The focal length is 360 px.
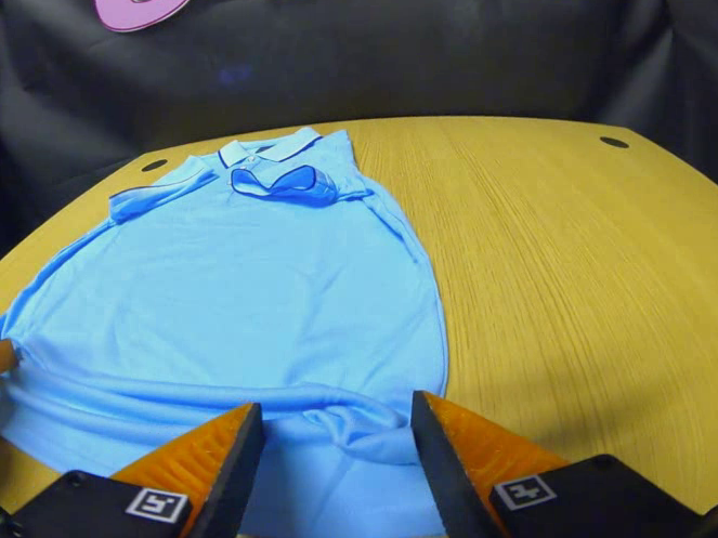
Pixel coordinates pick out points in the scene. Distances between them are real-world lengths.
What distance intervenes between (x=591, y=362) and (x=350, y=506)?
0.145 metres

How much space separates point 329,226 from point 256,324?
0.401 feet

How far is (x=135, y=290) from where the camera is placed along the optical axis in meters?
0.241

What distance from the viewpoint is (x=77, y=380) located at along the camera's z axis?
160mm

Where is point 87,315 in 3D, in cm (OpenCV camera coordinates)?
(-21.9, 4.5, 21.7)

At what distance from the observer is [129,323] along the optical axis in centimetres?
21.1

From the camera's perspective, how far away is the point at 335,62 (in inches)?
20.59

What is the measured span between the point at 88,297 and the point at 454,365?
295 millimetres

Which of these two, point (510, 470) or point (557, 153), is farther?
point (557, 153)

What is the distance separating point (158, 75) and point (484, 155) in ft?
2.053

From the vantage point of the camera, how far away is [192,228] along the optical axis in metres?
0.312

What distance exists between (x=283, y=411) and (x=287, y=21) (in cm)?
66.0

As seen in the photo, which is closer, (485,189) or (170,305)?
(170,305)

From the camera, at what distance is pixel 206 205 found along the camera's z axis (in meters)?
0.354

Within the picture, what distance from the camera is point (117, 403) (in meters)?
0.147

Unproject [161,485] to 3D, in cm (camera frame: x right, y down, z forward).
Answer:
(-5.7, 7.5, 7.2)

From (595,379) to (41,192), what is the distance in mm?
1035

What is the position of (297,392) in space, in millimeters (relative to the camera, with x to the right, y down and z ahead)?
(-29, 68, 157)

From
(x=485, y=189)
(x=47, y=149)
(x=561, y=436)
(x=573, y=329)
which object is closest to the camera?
(x=561, y=436)

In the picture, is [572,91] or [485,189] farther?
[572,91]

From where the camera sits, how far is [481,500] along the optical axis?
0.070m

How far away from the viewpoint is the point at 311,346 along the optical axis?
18.9 centimetres

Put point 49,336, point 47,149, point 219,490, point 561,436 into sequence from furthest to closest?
point 47,149 → point 49,336 → point 561,436 → point 219,490
